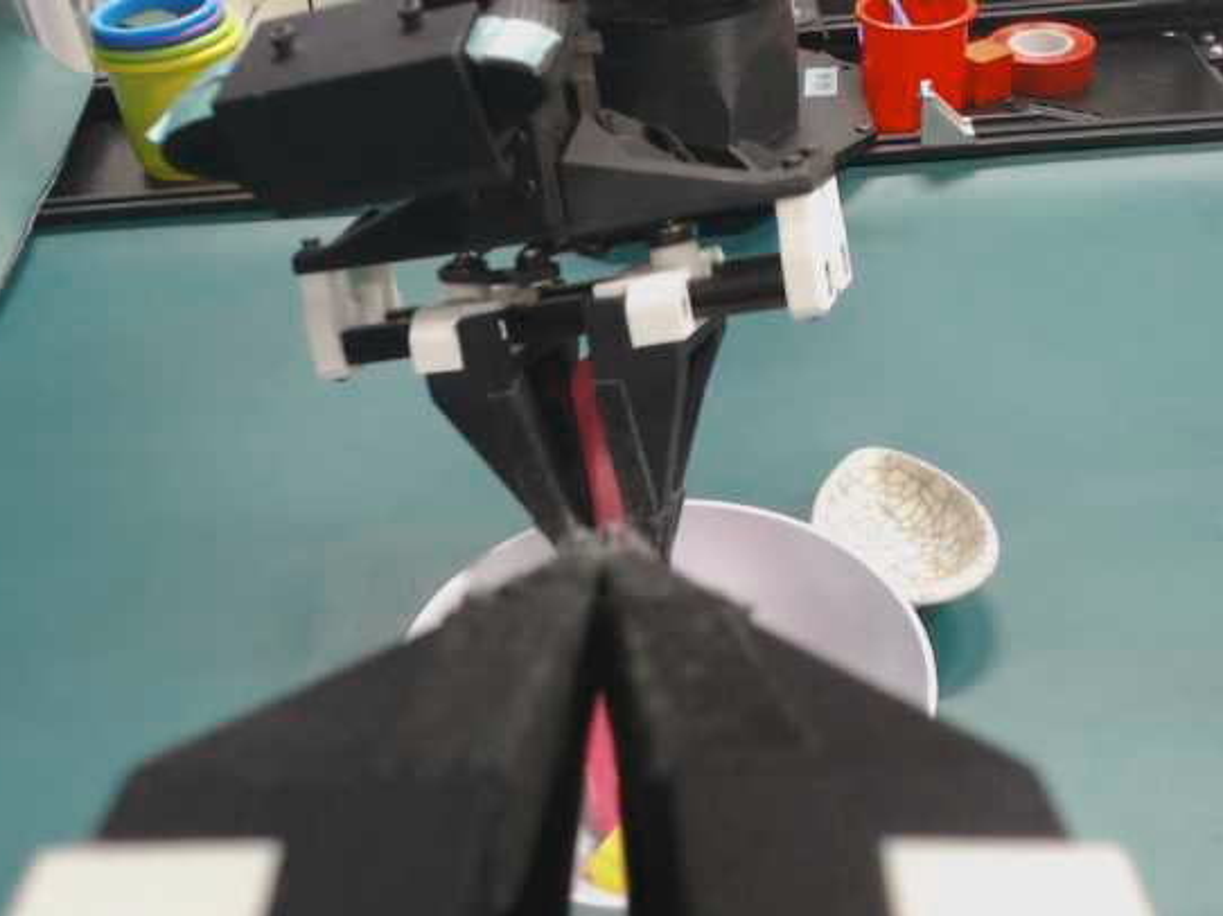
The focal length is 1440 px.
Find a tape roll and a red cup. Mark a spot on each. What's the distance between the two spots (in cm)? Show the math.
Tape roll: at (1043, 46), depth ≈ 78.5 cm
Red cup: at (912, 55), depth ≈ 72.6 cm
Gap across the image ≈ 8.9 cm
Depth gap = 78.5 - 72.6 = 5.9 cm
Total distance = sqrt(gap across the image^2 + depth gap^2) = sqrt(8.9^2 + 5.9^2) = 10.7 cm
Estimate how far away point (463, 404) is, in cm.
33.6
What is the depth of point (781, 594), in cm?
46.8
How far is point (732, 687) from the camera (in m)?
0.074
